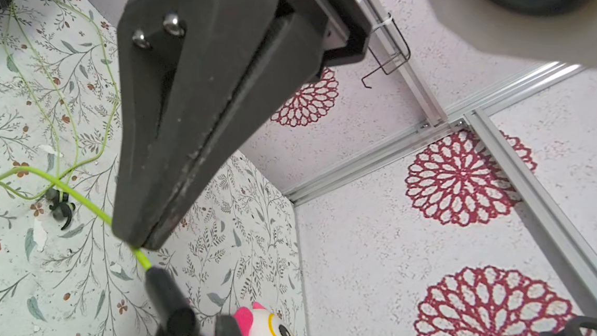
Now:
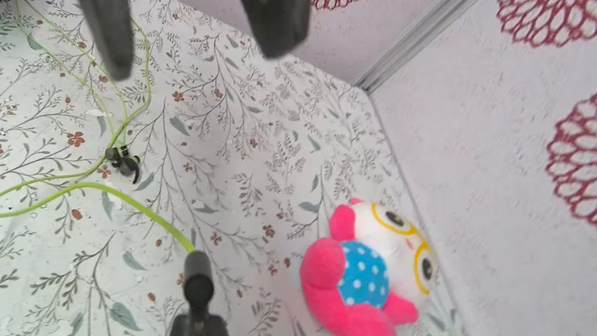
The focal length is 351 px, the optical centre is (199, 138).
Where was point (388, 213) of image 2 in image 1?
[281, 327]
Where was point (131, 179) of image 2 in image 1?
[61, 225]
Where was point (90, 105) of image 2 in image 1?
[44, 140]
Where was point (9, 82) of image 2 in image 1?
out of view
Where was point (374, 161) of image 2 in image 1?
[283, 271]
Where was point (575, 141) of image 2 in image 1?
[438, 307]
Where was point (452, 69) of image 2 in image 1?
[364, 211]
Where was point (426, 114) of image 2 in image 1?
[335, 242]
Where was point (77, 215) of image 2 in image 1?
out of view
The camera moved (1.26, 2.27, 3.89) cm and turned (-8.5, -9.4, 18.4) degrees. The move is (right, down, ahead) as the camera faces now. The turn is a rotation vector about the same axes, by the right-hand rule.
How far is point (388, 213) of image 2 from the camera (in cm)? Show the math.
Same point in image 1: (281, 327)
Lens distortion: small, but non-square pixels can throw off triangulation
Depth by eye ~ 44.0 cm
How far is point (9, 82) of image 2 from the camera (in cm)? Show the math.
Same point in image 1: out of view, so can't triangulate
Depth by eye ~ 38.6 cm
